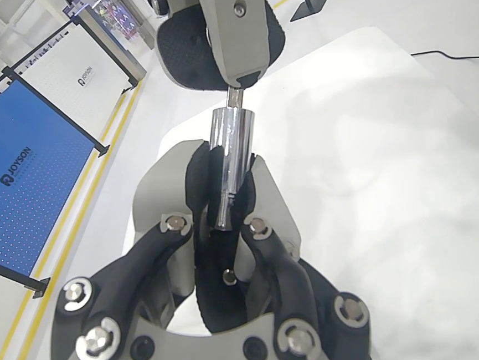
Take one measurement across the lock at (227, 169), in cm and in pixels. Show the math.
Physical size ~ 6.1 cm
Edges: (222, 231), (235, 88)
Apparent size = sqrt((235 - 222)**2 + (231 - 88)**2) = 144 px
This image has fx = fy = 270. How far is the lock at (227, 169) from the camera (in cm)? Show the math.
Distance from the camera = focal length * physical size / apparent size = 270 * 6.1 / 144 = 11.4 cm
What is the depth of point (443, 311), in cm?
22.9
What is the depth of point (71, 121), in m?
2.743
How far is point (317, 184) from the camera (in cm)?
39.8
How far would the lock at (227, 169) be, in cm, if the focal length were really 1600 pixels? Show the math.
Distance from the camera = focal length * physical size / apparent size = 1600 * 6.1 / 144 = 67.8 cm
